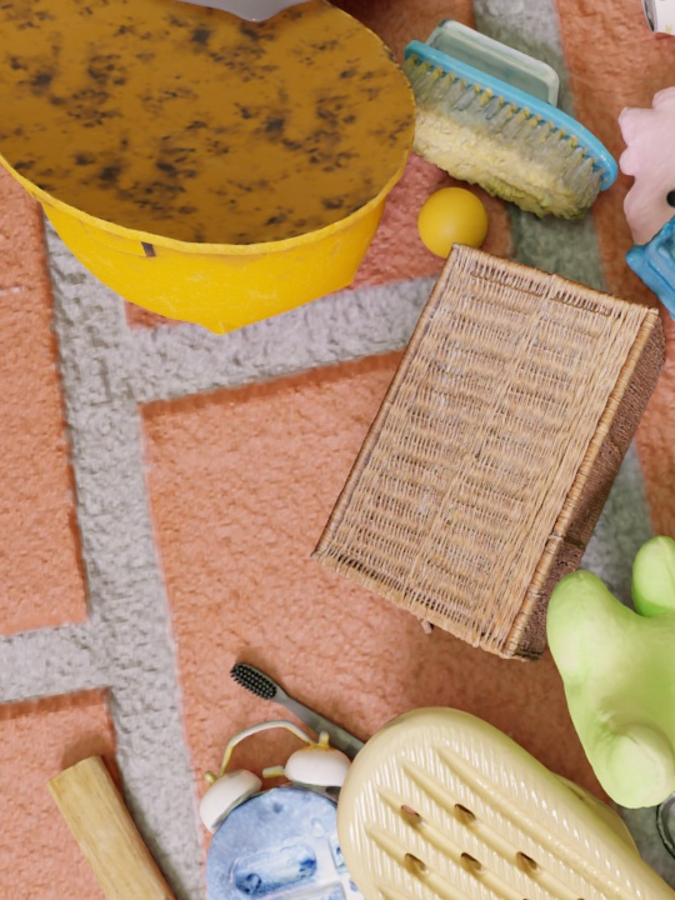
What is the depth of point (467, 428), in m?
0.546
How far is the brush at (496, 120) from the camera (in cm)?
65.2
